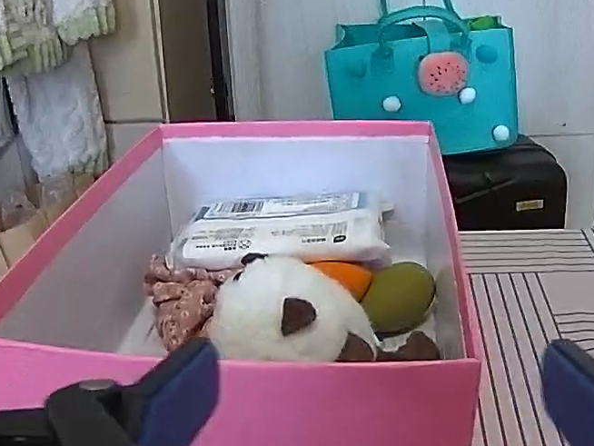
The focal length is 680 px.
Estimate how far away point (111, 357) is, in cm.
20.8
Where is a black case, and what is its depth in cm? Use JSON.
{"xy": [507, 183], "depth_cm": 102.4}
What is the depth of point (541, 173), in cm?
104.0
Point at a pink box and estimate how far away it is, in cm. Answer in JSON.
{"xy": [271, 423], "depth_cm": 21.6}
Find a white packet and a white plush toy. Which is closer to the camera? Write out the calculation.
White packet: at (280, 232), depth ≈ 41.2 cm
White plush toy: at (280, 314), depth ≈ 29.2 cm
Compare the depths: 29.2 < 41.2
Closer: white plush toy
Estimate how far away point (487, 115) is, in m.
1.032
